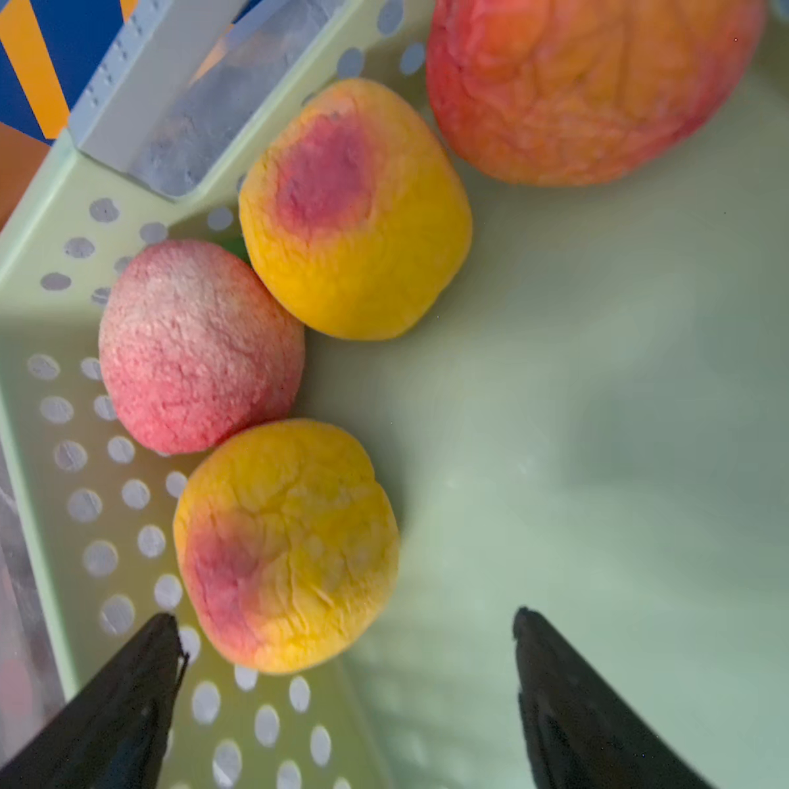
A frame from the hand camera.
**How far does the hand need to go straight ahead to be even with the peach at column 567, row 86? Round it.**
4 centimetres

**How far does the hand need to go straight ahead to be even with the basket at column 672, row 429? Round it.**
4 centimetres

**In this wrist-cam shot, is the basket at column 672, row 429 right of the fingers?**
yes

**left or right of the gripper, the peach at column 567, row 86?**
right

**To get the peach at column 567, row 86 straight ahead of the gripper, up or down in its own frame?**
up

